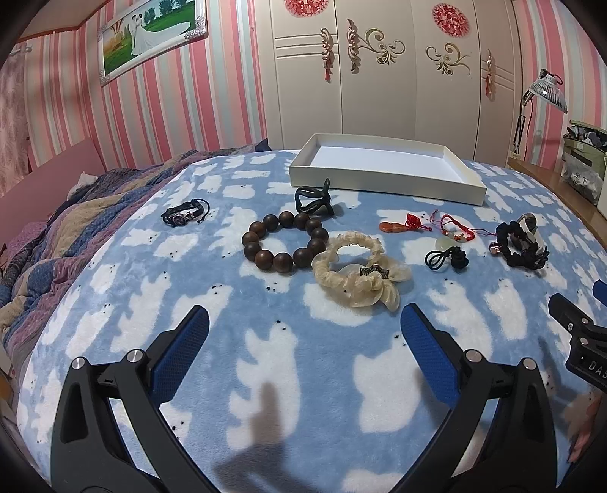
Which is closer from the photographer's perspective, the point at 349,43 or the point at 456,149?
the point at 349,43

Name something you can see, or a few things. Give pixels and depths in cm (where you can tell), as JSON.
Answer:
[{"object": "rumpled striped quilt", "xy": [76, 228]}, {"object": "cream scrunchie", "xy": [360, 273]}, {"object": "black cord bracelet", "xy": [184, 214]}, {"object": "blue bear-print blanket", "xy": [266, 360], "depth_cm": 15.6}, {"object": "white shallow box", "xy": [383, 178], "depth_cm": 33.3}, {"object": "dark wooden bead bracelet", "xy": [285, 241]}]

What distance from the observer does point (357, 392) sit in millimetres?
132

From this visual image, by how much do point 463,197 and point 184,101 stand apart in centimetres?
212.0

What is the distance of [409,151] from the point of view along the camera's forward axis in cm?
50.5

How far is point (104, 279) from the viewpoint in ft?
0.729

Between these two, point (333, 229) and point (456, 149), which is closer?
point (333, 229)

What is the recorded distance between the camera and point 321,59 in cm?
89.6

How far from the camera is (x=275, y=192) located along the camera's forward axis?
365 mm

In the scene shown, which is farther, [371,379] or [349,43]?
[349,43]

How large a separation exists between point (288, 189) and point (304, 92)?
936mm

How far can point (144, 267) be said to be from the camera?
238mm

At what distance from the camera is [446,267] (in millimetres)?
216

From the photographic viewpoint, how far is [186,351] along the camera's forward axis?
0.083 meters

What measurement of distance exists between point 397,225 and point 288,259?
14.2 centimetres

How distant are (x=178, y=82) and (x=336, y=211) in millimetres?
2070

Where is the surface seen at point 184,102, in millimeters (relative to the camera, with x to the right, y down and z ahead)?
(-1018, -1206, 1567)

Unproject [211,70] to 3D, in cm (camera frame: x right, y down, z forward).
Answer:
(-73.7, -137.8, 140.4)
